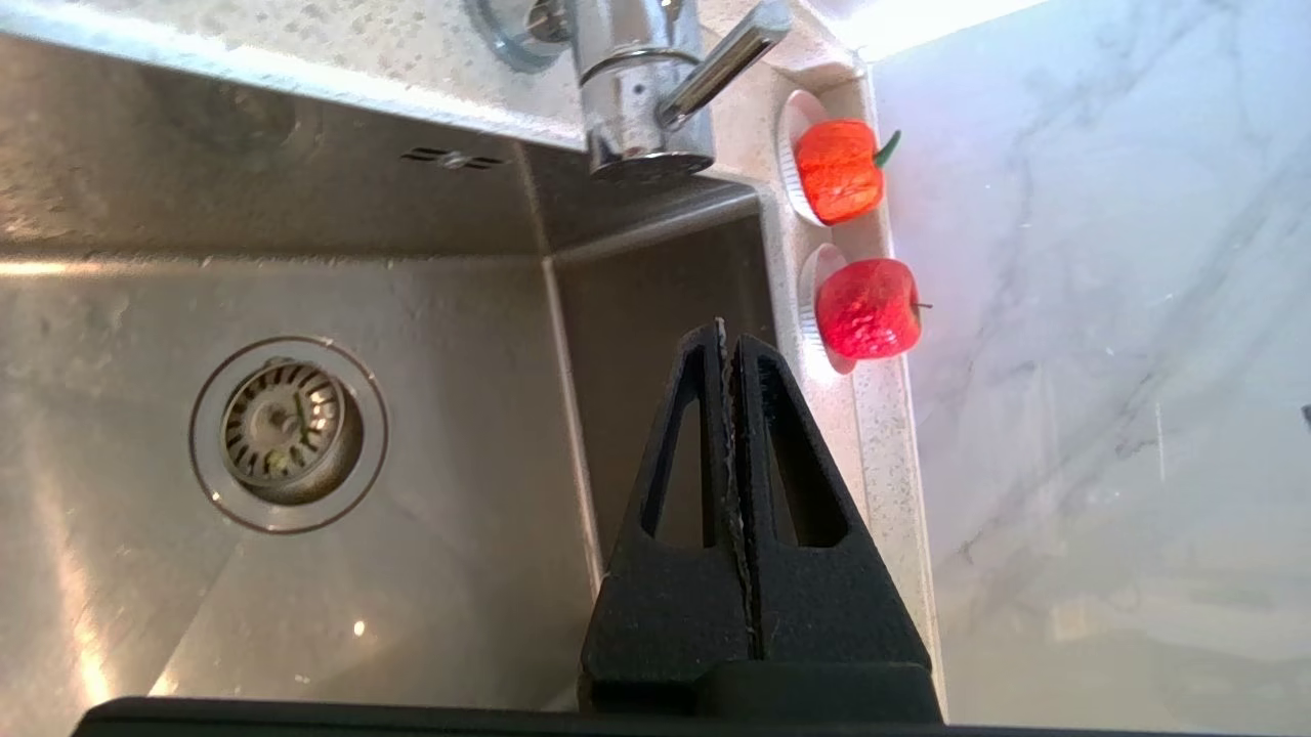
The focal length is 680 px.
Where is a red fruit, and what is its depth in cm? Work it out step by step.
Position in the image: (867, 300)
Endpoints: (817, 316), (919, 303)
Apparent span = sqrt((919 - 817)^2 + (316 - 303)^2) = 103 px
Physical span: about 7.4 cm
Depth = focal length * physical span / apparent span = 680 * 7.4 / 103 = 48.9 cm
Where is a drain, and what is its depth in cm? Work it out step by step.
Position in the image: (289, 421)
Endpoints: (191, 435), (386, 435)
Apparent span = 386 - 191 = 195 px
Physical span: about 11.4 cm
Depth = focal length * physical span / apparent span = 680 * 11.4 / 195 = 39.8 cm
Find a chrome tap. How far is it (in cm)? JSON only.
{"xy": [648, 80], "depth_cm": 23.2}
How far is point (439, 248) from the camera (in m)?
0.47
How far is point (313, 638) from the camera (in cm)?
40.3
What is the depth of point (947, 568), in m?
0.57
